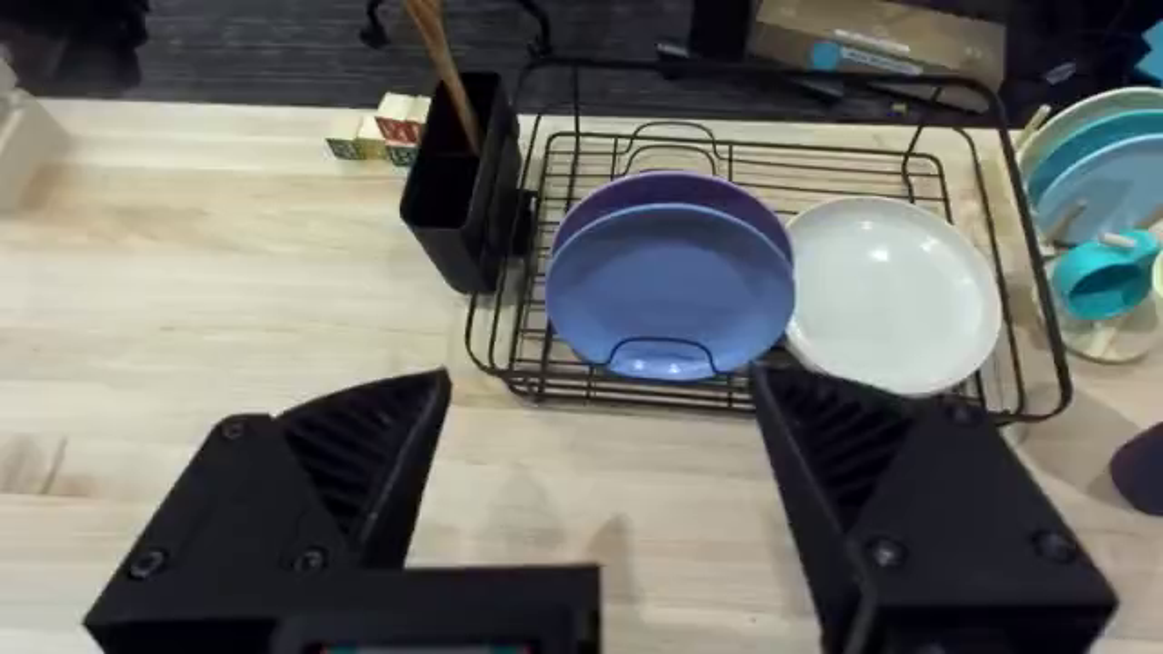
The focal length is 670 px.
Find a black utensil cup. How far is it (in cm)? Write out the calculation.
Location: (449, 184)
Endpoints: (411, 174), (514, 188)
Size in the image = sqrt((514 - 411)**2 + (188 - 174)**2) = 104 px
True size ~ 8.6 cm
Depth = focal length * true size / size in the image = 670 * 8.6 / 104 = 55.4 cm
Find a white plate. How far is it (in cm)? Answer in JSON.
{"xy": [894, 327], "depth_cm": 53.0}
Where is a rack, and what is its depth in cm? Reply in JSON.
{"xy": [805, 166], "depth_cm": 63.4}
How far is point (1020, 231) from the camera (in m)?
0.590
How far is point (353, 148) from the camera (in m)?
0.642
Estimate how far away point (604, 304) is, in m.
0.497
